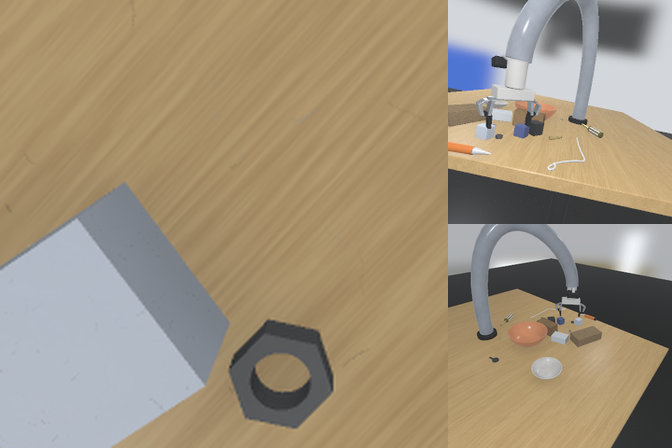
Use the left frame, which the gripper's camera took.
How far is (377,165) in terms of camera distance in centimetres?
17.5

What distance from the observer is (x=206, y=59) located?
0.575 ft

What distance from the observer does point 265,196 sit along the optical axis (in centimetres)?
17.9

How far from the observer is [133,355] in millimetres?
155

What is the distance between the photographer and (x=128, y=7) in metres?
0.17
